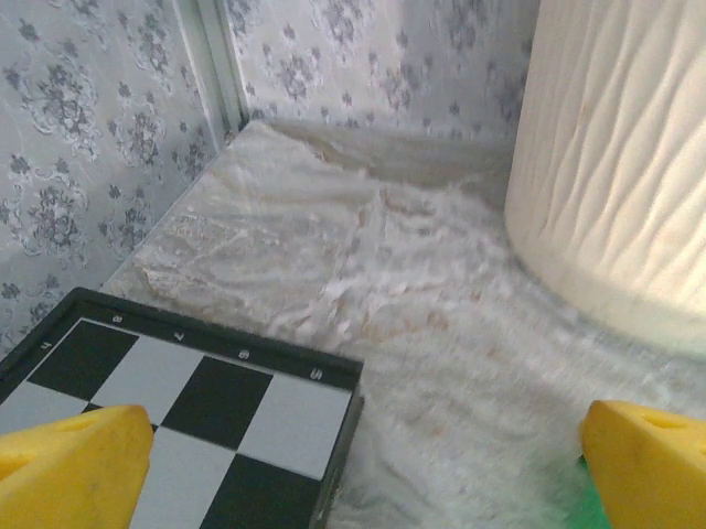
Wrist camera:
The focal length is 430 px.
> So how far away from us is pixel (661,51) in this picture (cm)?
17.2
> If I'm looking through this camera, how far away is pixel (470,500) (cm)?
20.8
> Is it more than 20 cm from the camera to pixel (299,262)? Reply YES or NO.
YES
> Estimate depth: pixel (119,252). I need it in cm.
38.5
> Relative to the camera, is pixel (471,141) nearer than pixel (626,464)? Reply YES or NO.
NO
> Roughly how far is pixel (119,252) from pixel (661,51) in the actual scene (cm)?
40.5
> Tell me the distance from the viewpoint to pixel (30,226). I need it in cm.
29.8
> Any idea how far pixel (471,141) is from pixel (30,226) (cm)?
38.0
